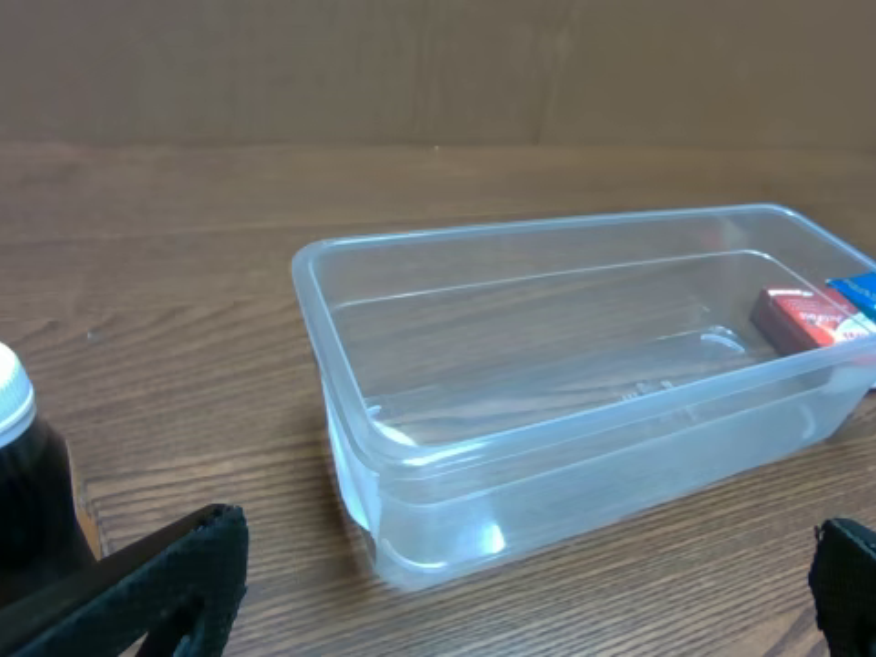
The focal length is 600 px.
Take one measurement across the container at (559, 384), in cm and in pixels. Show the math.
Actual size ≈ 15.7 cm
Edges: (599, 216), (660, 502)
Size in the image = √((660 - 599)² + (502 - 216)²) = 292 px
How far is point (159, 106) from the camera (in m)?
0.506
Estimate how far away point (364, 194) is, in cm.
51.2
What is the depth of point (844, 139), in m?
0.889
